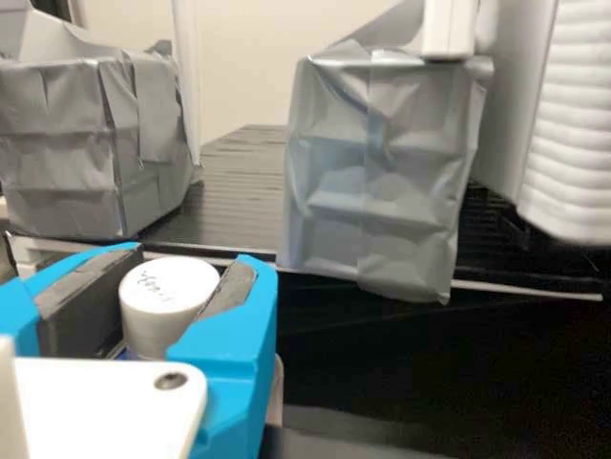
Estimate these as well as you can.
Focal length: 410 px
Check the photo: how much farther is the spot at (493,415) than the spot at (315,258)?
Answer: 11 cm.
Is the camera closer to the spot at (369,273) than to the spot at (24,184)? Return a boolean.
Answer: True
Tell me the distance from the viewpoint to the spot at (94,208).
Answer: 27 cm.
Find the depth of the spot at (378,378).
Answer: 38 cm.
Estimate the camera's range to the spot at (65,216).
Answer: 28 cm.
